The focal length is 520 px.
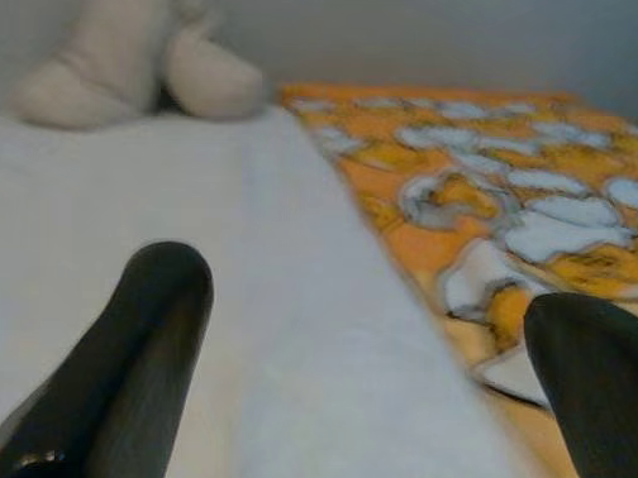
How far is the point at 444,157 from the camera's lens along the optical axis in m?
0.843

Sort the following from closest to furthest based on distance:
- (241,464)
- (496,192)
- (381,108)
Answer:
(241,464)
(496,192)
(381,108)

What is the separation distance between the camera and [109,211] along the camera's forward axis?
0.638m

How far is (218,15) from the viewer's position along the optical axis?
1.039 m

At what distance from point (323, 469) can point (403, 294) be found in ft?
0.719

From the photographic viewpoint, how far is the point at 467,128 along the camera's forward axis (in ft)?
3.351

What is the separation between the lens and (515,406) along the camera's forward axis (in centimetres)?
34.7

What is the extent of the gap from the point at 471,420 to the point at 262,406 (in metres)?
0.145

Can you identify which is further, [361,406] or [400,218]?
[400,218]

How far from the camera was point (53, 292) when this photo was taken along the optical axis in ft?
1.557

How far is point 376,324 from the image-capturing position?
1.472 feet

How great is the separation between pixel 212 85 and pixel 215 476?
0.835 meters

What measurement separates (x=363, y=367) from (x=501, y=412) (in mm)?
105

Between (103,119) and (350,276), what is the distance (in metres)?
0.667

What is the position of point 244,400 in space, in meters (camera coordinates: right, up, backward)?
(-0.052, -0.114, -0.360)

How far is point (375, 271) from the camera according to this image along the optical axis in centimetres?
53.1

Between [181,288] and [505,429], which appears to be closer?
[181,288]

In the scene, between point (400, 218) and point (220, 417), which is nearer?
point (220, 417)

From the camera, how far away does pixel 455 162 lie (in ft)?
2.686

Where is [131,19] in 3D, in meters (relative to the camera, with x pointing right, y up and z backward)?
(-0.343, 0.399, -0.960)

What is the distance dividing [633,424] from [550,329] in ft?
0.085

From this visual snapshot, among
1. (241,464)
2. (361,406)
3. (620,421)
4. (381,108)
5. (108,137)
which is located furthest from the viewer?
(381,108)

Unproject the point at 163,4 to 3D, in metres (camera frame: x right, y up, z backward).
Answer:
(-0.287, 0.433, -0.974)
